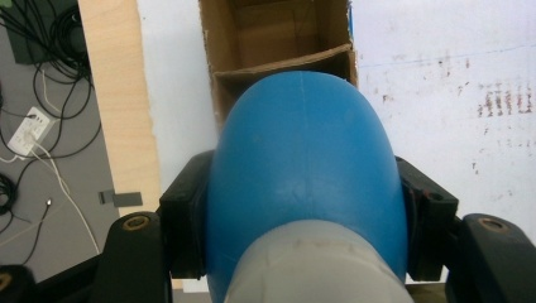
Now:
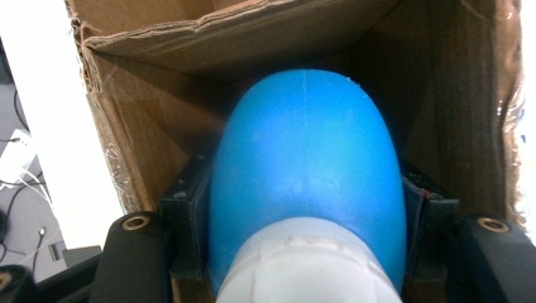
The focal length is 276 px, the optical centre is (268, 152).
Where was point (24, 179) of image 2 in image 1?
[36, 153]
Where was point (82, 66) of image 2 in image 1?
[211, 81]
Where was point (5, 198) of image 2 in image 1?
[16, 169]
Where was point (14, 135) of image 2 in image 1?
[31, 112]
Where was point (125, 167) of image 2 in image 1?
[219, 120]
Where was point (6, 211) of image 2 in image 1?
[16, 181]
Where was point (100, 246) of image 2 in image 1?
[142, 193]
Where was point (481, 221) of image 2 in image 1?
on the gripper
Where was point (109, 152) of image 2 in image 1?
[215, 113]
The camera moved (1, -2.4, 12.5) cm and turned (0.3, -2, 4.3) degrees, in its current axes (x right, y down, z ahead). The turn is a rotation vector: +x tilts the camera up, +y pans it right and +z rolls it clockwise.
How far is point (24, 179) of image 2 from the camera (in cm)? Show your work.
Same point in image 1: (36, 153)
Lens distortion: small
Without the rotation = (36, 153) rotated by (-0.3, 2, -4.3) degrees = (53, 171)
Disparity in x = 53 − 24 = 29 px
Pixels from centre = 53 − 268 = -215 px
Depth = (focal length × move right − pixels from centre × move ahead) / disparity = (276 × 1 − (-215) × 12.5) / 29 = (276 − (-2687.5)) / 29 = 2963.5 / 29 = 102.2 cm
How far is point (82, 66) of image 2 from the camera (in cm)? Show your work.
Same point in image 1: (211, 81)
Lens distortion: small
Without the rotation = (211, 81) rotated by (-0.3, 2, -4.3) degrees = (216, 87)
Disparity in x = 216 − 82 = 134 px
Pixels from centre = 216 − 268 = -52 px
Depth = (focal length × move right − pixels from centre × move ahead) / disparity = (276 × 1 − (-52) × 12.5) / 134 = (276 − (-650)) / 134 = 926 / 134 = 6.9 cm
